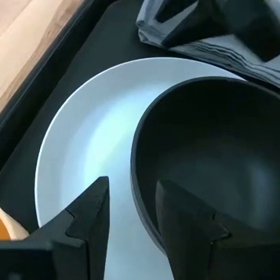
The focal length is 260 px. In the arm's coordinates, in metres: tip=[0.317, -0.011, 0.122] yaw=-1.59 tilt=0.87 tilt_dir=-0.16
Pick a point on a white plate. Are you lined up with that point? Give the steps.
White plate: pixel (86, 149)
Spot straight below the gripper: (100, 233)
Offset right in the image: about -0.015 m
Offset up in the image: about 0.072 m
Image right, in the arm's axes = (cos(yaw), sin(yaw)) = (cos(-1.59), sin(-1.59)) = (-0.019, -1.000)
Image up, in the arm's axes = (-sin(yaw), cos(yaw)) = (1.000, -0.019)
Move = offset right * image right + offset up * image up = -0.015 * (-0.019, -1.000) + 0.072 * (1.000, -0.019) = (0.072, 0.014) m
Target = tip + move = (0.317, -0.011) + (0.072, 0.014) = (0.389, 0.003) m
Length of the move = sqrt(0.072^2 + 0.014^2) = 0.073 m
Lined up (within 0.02 m)? 0.073 >= 0.02, so no
